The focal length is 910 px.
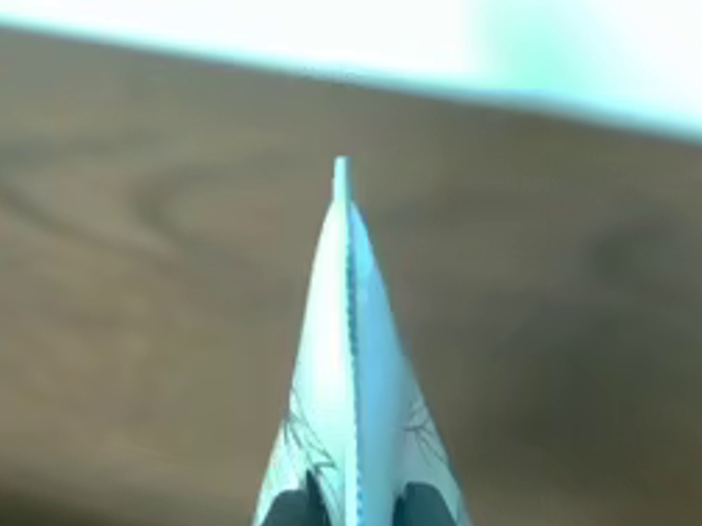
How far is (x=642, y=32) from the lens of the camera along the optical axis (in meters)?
0.444

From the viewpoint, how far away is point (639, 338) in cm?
45.3

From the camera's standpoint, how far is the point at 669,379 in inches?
17.43

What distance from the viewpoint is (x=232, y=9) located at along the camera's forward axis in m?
0.485

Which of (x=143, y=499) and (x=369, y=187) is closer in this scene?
(x=143, y=499)

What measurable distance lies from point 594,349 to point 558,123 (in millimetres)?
137

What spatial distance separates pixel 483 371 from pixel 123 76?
0.858 feet

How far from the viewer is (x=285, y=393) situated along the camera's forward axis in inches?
16.93

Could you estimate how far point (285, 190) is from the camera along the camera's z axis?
485mm

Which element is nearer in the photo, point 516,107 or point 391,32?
point 391,32

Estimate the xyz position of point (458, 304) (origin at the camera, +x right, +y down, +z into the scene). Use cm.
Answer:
(5.4, 2.1, 45.7)

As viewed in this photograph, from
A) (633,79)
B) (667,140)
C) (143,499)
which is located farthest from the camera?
(667,140)

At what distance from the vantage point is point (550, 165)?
0.498 meters

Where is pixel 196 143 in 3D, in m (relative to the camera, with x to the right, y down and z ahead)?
(-0.085, -0.066, 0.495)

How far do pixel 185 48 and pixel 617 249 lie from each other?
268 millimetres

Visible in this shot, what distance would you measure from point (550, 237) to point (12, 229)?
0.280 m

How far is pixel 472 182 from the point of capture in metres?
0.491

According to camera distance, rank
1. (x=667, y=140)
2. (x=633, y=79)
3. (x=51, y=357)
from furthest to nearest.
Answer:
1. (x=667, y=140)
2. (x=633, y=79)
3. (x=51, y=357)

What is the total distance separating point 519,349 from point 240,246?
5.91 inches

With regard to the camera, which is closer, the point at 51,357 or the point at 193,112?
the point at 51,357

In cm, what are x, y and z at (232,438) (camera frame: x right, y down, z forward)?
(-5.4, 8.1, 42.1)

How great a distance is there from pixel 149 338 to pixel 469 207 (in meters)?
0.179

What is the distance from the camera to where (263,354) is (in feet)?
1.441
